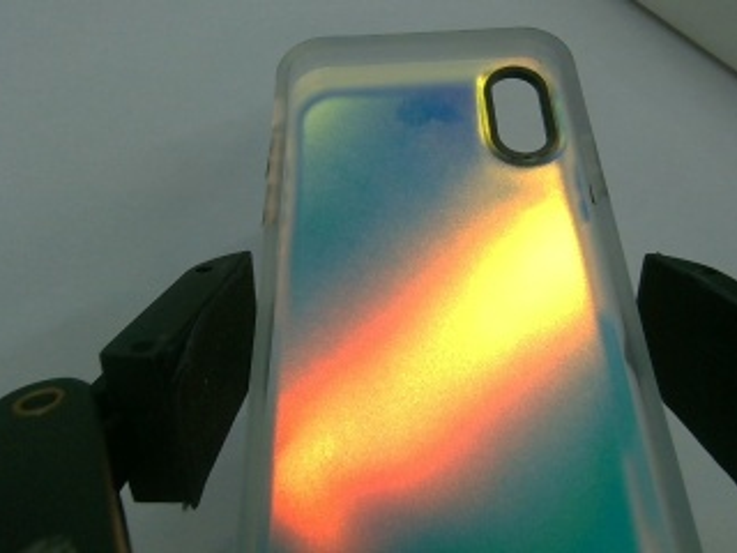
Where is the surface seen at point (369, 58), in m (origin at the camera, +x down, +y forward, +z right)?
(-0.048, 0.110, 0.000)

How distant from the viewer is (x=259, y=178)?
0.17 meters

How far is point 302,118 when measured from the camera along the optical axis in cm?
10.2

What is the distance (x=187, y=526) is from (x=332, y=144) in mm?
87

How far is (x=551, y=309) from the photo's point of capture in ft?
0.26

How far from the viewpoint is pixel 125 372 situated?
0.213ft

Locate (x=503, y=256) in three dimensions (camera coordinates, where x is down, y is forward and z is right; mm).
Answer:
(-3, 85, 23)

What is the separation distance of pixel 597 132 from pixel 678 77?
74mm

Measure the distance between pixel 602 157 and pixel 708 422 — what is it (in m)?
0.15

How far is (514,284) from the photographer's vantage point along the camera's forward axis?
0.269ft

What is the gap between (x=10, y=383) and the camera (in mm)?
129

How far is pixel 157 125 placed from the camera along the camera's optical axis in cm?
17.9

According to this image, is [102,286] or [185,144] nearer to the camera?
[102,286]

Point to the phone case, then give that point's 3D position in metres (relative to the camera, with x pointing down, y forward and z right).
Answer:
[447, 335], at (0.009, 0.079, 0.013)

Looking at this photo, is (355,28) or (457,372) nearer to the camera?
(457,372)

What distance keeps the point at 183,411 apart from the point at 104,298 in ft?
0.30

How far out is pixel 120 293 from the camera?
145 millimetres

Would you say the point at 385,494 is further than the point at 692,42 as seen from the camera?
No
